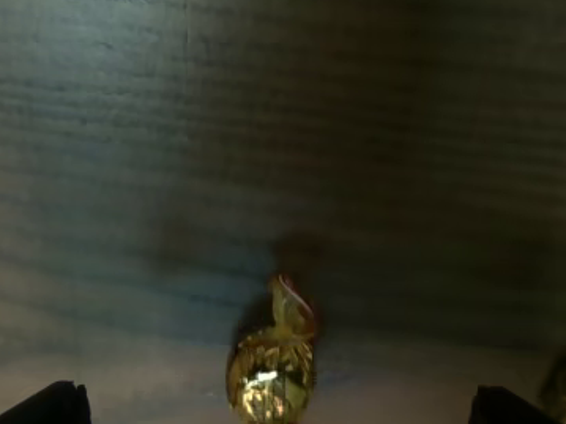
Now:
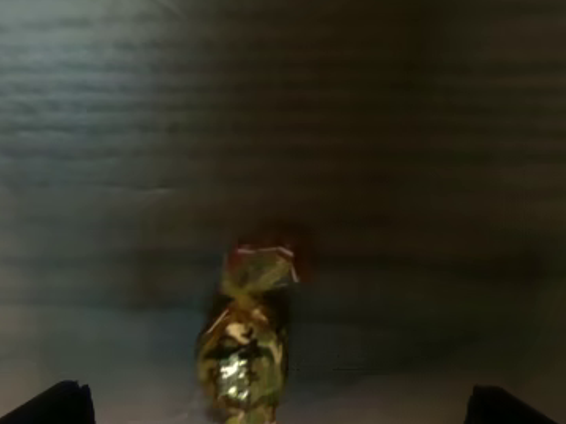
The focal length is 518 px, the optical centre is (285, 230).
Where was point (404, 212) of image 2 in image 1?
out of view
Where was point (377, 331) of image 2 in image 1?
out of view
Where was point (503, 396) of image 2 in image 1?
on the gripper
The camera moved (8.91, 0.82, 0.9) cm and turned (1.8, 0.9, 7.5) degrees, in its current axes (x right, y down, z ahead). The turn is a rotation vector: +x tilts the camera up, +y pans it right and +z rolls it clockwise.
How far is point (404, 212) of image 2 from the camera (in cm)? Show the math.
Same point in image 1: out of view, so can't triangulate
Depth ≈ 11.4 cm
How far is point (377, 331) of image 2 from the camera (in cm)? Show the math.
Same point in image 1: out of view, so can't triangulate
Depth ≈ 12.5 cm
